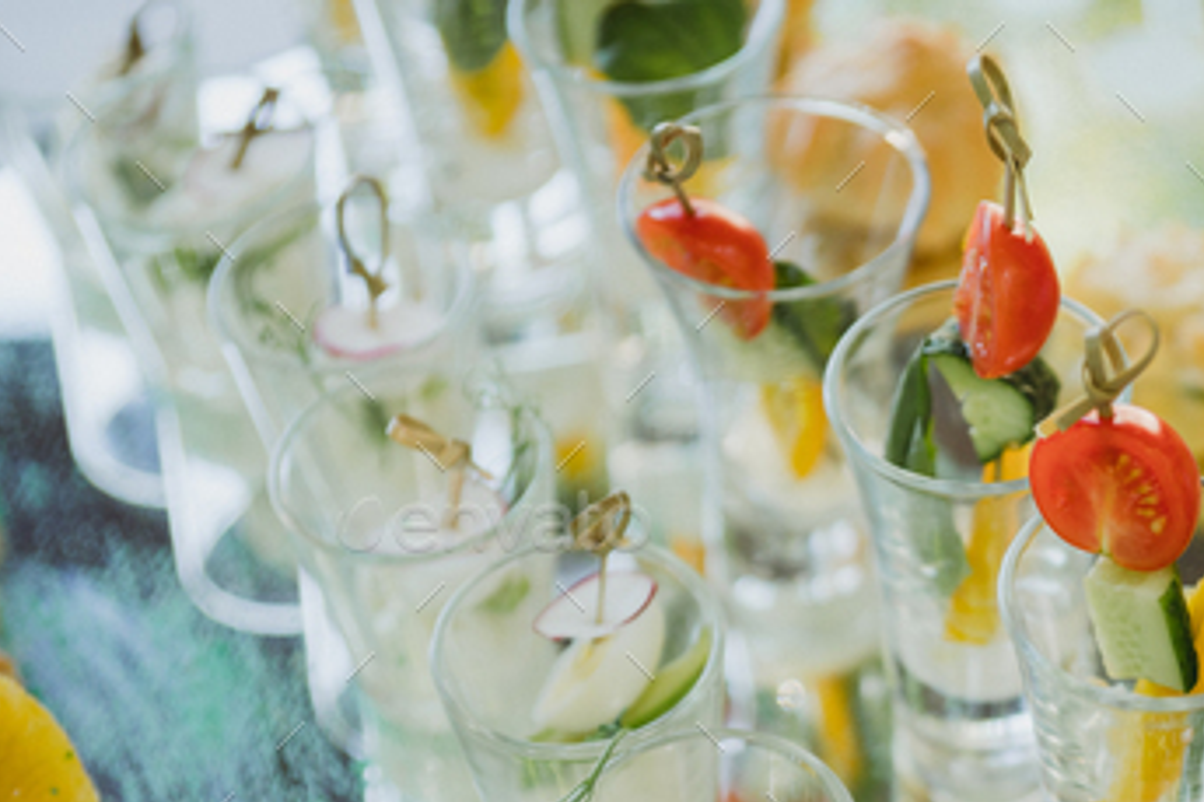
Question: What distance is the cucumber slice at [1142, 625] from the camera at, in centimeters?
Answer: Depth: 47.1 cm.

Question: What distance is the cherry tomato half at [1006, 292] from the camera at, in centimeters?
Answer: Depth: 48.4 cm.

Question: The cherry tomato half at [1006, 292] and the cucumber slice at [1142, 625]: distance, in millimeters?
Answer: Best guess: 56 mm.

